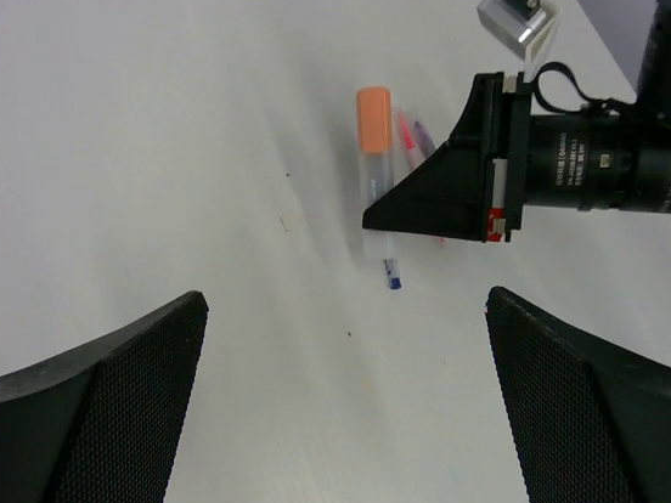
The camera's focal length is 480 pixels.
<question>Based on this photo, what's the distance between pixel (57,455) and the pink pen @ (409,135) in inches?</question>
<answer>16.7</answer>
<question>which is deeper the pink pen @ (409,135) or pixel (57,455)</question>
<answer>pink pen @ (409,135)</answer>
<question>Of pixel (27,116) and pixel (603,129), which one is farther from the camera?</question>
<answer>pixel (27,116)</answer>
